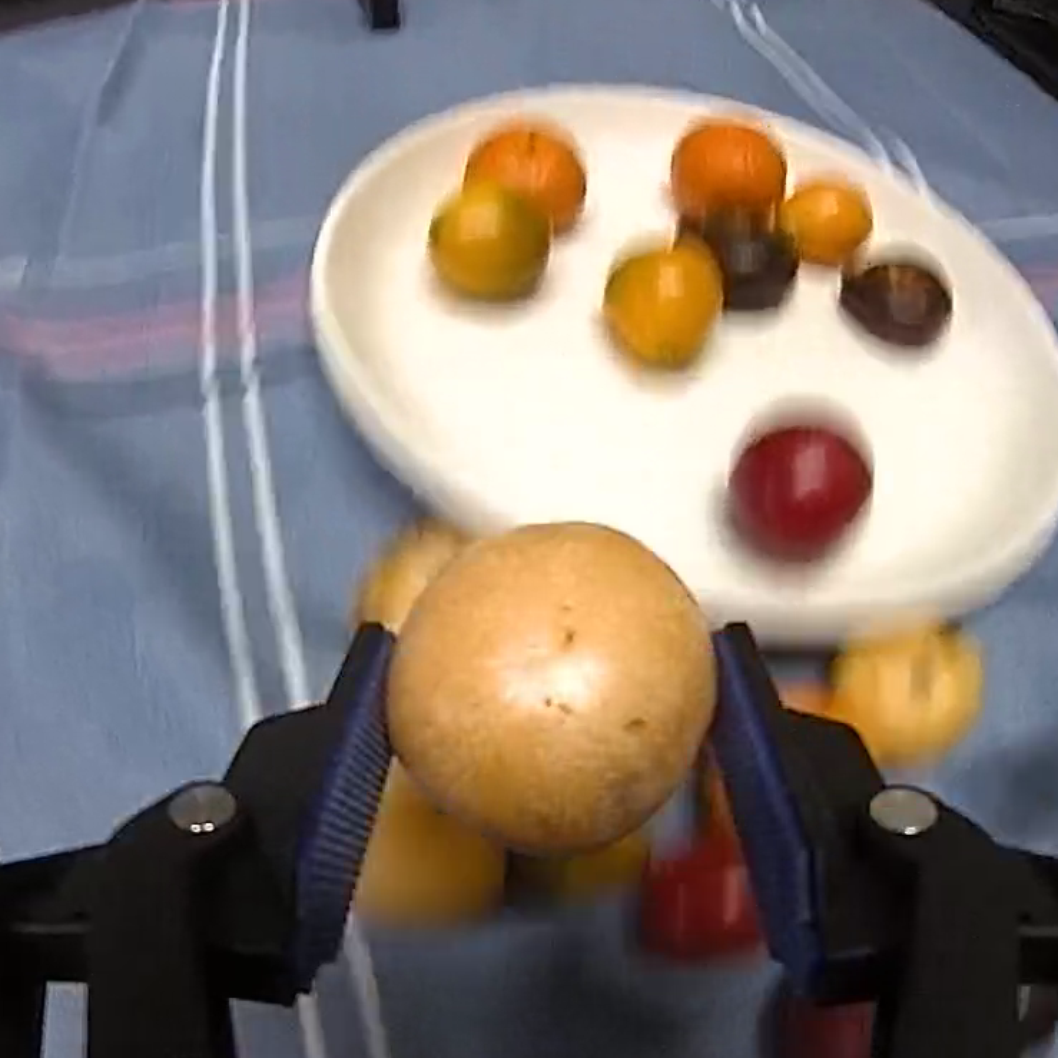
Operator: need width of the tan fruit @ column 553, row 675
A. 4 cm
B. 2 cm
Robot: A. 4 cm
Operator: Which has the lower depth value, the orange oval fruit @ column 530, row 152 or the tan fruit @ column 553, row 675?
A. the orange oval fruit
B. the tan fruit
Robot: B. the tan fruit
Operator: Find the depth of the white plate.
A. 71 cm
B. 43 cm
C. 26 cm
D. 16 cm
Robot: C. 26 cm
Operator: From the camera, how far is the dark fruit @ column 895, row 299?
A. 14 cm
B. 20 cm
C. 30 cm
Robot: C. 30 cm
